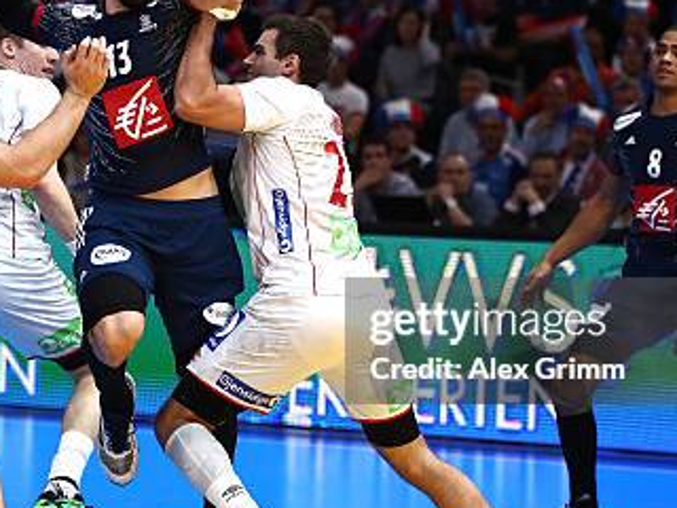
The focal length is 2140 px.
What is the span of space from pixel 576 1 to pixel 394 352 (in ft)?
30.0

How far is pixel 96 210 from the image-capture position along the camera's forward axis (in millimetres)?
8616

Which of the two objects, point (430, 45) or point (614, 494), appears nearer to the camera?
point (614, 494)

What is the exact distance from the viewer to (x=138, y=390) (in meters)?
14.2

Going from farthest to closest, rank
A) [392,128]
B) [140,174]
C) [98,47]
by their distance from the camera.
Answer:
[392,128] > [140,174] > [98,47]

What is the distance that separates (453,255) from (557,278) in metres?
0.69

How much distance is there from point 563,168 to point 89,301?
6.92 m

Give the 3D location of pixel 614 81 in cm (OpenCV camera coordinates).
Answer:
(198, -124, 1546)

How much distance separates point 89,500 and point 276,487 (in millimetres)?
1127

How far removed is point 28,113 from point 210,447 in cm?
227

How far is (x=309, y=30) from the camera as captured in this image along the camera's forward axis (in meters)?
8.39

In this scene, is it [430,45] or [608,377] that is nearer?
[608,377]

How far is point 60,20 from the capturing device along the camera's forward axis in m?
8.77

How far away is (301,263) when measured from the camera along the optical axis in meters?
8.01

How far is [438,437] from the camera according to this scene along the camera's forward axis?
1358cm

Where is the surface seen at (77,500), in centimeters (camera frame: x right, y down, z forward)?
(-107, 101, 876)

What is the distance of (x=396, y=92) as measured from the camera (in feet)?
54.7

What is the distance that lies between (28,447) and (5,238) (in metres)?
3.26

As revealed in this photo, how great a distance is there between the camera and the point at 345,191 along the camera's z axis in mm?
8243

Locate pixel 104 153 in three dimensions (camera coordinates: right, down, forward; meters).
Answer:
(-0.94, -0.41, 8.61)

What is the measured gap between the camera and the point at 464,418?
44.3 ft

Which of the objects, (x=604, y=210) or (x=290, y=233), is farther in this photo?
(x=604, y=210)

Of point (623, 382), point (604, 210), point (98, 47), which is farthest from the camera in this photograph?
point (623, 382)
